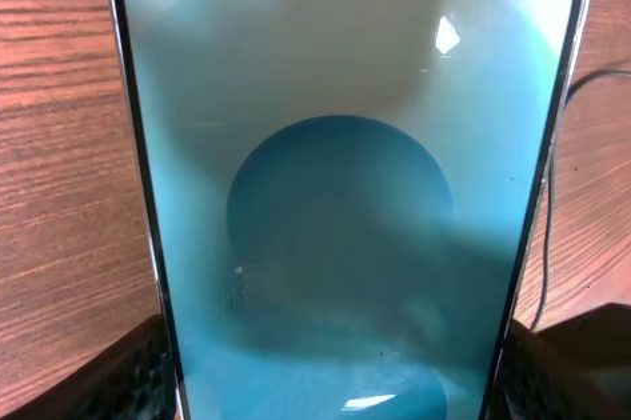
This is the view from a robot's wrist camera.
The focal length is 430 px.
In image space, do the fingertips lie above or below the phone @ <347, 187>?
below

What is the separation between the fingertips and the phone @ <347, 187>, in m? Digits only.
0.039

